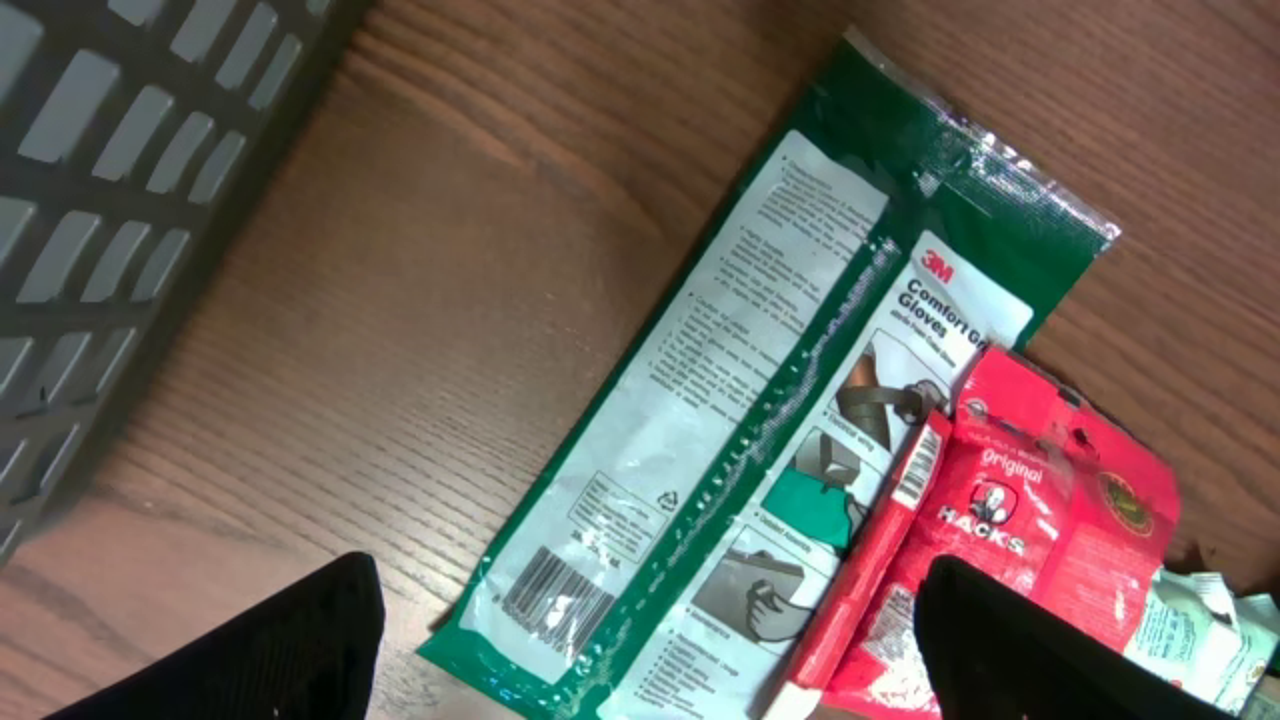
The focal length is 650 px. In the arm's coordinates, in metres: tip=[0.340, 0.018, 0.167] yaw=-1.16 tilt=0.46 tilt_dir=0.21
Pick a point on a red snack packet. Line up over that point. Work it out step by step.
Red snack packet: at (1051, 503)
Where the gripper would land: (601, 441)
Offset right in the image ≈ 0.171 m
Offset up in the image ≈ -0.021 m
Image right, in the arm's axes = (cos(yaw), sin(yaw)) = (cos(-1.16), sin(-1.16)) = (0.399, -0.917)
Image up, in the arm's axes = (-sin(yaw), cos(yaw)) = (0.917, 0.399)
Move = offset right · image right + offset up · image up = 0.171 · (0.399, -0.917) + (-0.021) · (0.917, 0.399) = (0.049, -0.165) m
Target = tip + move = (0.340, 0.018) + (0.049, -0.165) = (0.389, -0.147) m
Distance to move = √(0.049² + (-0.165)²) = 0.172 m
Lined up to begin with (within 0.02 m)? 0.172 ≥ 0.02, so no
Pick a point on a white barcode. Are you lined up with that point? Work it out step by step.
White barcode: at (557, 603)
Where the gripper would land: (601, 441)
Offset right in the image ≈ -0.018 m
Offset up in the image ≈ -0.064 m
Image right, in the arm's axes = (cos(yaw), sin(yaw)) = (cos(-1.16), sin(-1.16)) = (0.399, -0.917)
Image up, in the arm's axes = (-sin(yaw), cos(yaw)) = (0.917, 0.399)
Move = offset right · image right + offset up · image up = -0.018 · (0.399, -0.917) + (-0.064) · (0.917, 0.399) = (-0.066, -0.009) m
Target = tip + move = (0.340, 0.018) + (-0.066, -0.009) = (0.274, 0.009) m
Distance to move = √((-0.066)² + (-0.009)²) = 0.067 m
Lined up (within 0.02 m)? 0.067 ≥ 0.02, so no
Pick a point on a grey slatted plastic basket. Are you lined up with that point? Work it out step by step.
Grey slatted plastic basket: at (163, 89)
Where the gripper would land: (601, 441)
Offset right in the image ≈ -0.115 m
Offset up in the image ≈ 0.100 m
Image right, in the arm's axes = (cos(yaw), sin(yaw)) = (cos(-1.16), sin(-1.16)) = (0.399, -0.917)
Image up, in the arm's axes = (-sin(yaw), cos(yaw)) = (0.917, 0.399)
Move = offset right · image right + offset up · image up = -0.115 · (0.399, -0.917) + 0.100 · (0.917, 0.399) = (0.046, 0.145) m
Target = tip + move = (0.340, 0.018) + (0.046, 0.145) = (0.386, 0.163) m
Distance to move = √(0.046² + 0.145²) = 0.152 m
Lined up (within 0.02 m)? 0.152 ≥ 0.02, so no
